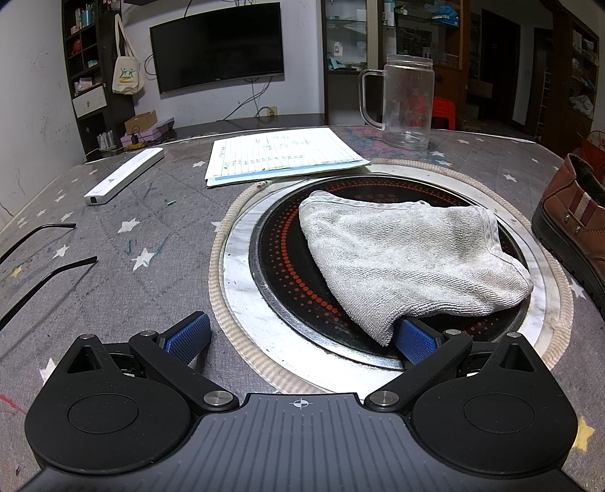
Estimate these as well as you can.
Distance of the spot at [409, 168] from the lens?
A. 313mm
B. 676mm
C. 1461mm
A
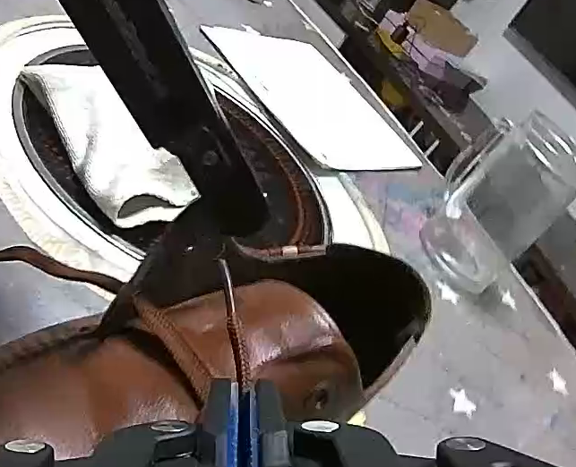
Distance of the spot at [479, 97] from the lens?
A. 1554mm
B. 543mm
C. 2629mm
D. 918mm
C
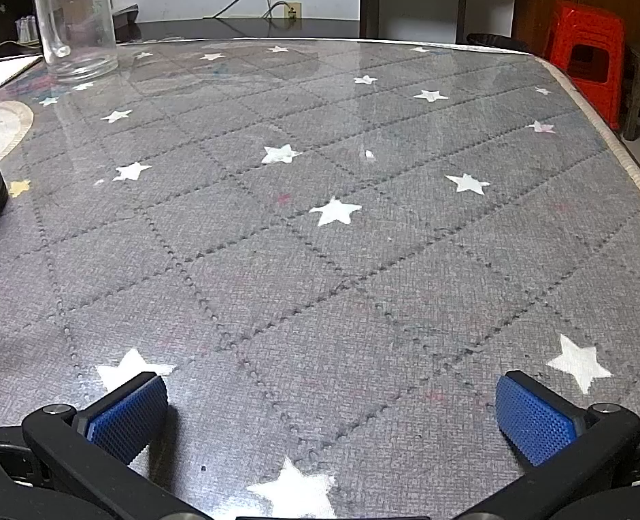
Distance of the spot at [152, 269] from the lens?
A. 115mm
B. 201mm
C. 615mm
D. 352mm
B
